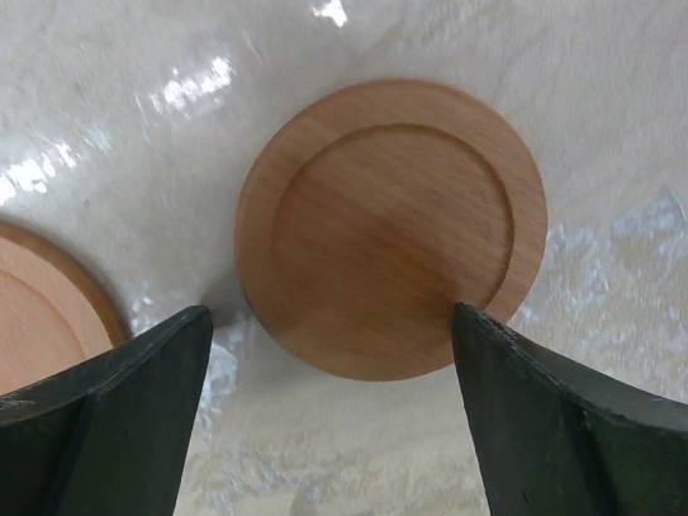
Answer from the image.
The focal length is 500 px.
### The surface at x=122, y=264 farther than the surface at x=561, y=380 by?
2.1 inches

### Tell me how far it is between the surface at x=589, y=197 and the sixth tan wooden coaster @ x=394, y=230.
2.4 inches

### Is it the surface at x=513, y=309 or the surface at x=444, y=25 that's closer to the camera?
the surface at x=444, y=25

